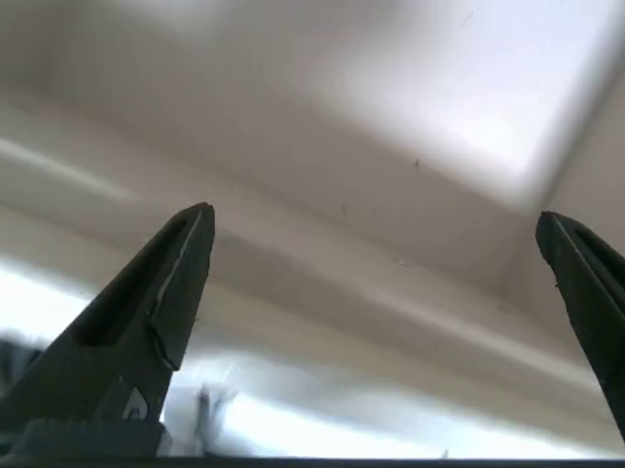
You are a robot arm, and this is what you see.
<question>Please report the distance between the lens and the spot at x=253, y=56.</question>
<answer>approximately 25.6 centimetres</answer>
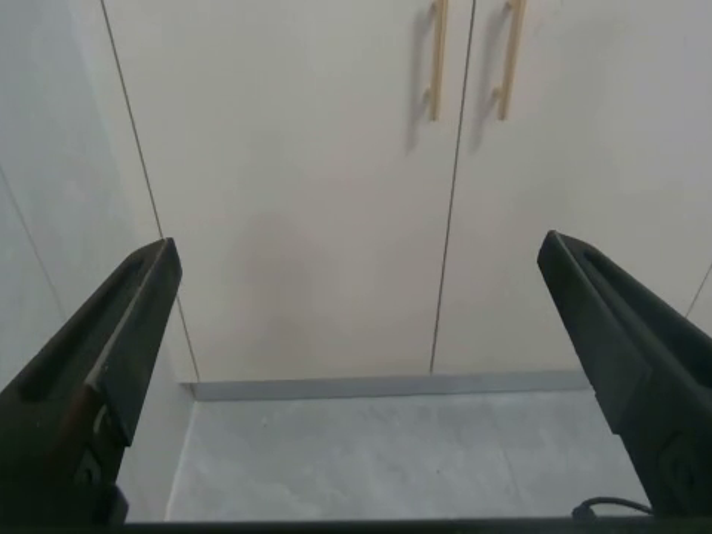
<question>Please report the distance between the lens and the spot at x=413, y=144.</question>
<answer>approximately 58.9 centimetres</answer>
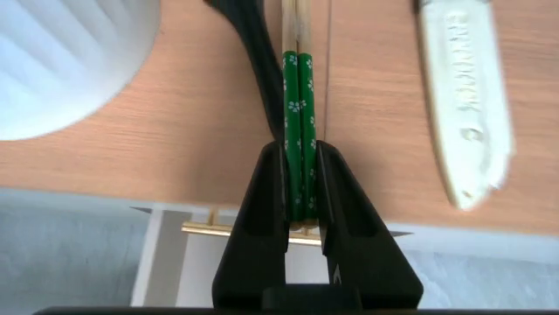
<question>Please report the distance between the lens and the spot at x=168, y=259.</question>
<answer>approximately 43.3 centimetres</answer>
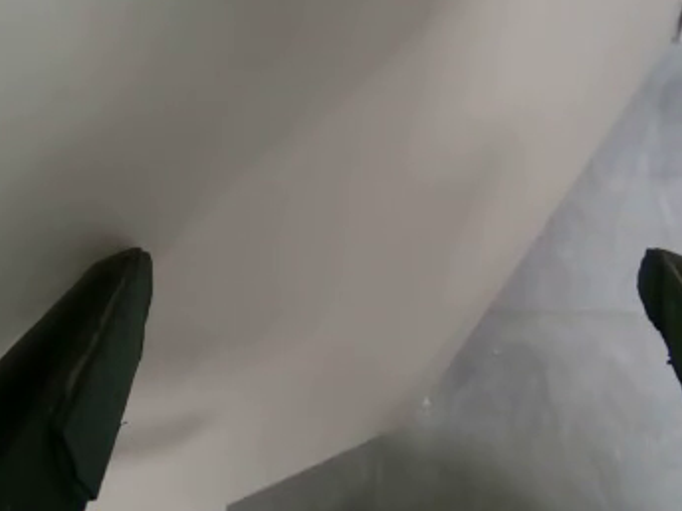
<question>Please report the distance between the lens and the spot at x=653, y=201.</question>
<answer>approximately 64.3 centimetres</answer>
